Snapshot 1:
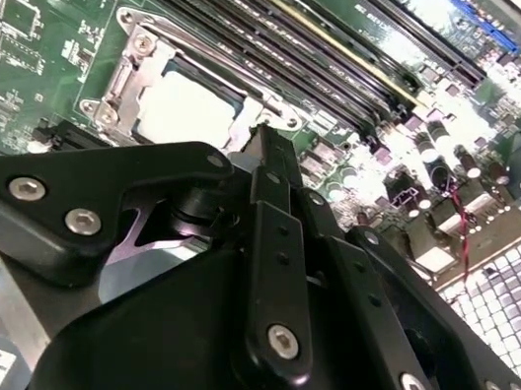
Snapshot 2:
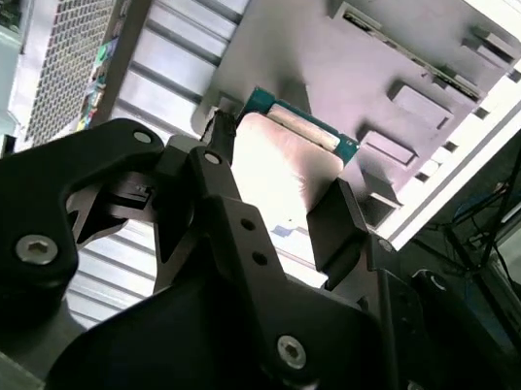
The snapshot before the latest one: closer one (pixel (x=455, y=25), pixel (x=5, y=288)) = pixel (x=5, y=288)
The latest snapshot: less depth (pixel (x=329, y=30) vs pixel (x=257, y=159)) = pixel (x=257, y=159)
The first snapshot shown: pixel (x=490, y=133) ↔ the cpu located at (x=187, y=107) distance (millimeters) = 155
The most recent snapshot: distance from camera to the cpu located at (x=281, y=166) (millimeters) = 147
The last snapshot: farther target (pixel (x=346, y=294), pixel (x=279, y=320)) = pixel (x=346, y=294)
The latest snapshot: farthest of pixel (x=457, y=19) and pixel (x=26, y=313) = pixel (x=457, y=19)
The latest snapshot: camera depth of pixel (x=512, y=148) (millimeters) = 1282
